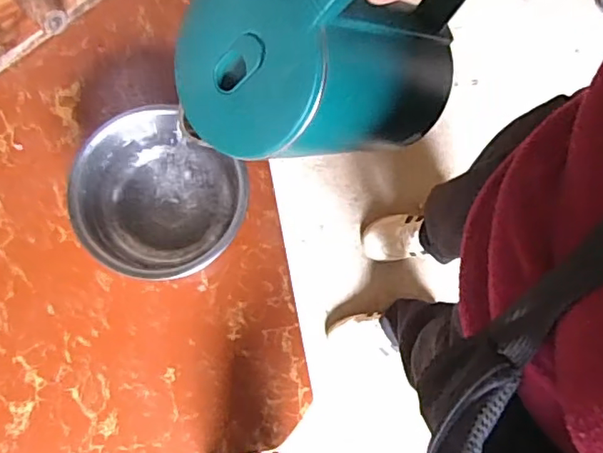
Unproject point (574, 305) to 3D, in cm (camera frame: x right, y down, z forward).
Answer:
(10.9, 3.2, 23.0)

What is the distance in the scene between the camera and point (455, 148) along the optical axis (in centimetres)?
128.0

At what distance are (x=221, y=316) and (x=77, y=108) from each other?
0.28 meters

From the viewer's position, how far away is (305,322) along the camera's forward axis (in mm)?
1176

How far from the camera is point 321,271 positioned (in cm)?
120.7

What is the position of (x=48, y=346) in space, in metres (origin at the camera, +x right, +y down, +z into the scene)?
(-0.250, 0.119, 0.552)

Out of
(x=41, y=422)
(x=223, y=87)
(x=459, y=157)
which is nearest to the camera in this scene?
(x=223, y=87)

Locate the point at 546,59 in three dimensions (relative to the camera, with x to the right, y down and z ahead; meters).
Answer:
(0.562, -0.382, 1.313)

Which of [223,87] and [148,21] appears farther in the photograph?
[148,21]

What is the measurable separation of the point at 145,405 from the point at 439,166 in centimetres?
90.5

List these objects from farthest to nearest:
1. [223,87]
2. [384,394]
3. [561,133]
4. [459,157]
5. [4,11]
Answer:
[459,157]
[384,394]
[4,11]
[223,87]
[561,133]

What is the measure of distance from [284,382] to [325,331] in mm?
633

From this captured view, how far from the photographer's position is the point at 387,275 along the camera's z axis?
3.907 feet

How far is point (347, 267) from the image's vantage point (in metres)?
1.22

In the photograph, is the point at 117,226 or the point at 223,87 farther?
the point at 117,226

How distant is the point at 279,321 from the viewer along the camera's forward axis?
56.3 centimetres

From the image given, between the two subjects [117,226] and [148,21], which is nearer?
[117,226]

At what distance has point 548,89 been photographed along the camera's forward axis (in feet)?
4.35

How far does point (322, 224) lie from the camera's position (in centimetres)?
121.8

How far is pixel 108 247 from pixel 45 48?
253mm

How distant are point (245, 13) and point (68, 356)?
1.225ft

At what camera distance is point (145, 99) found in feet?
2.02
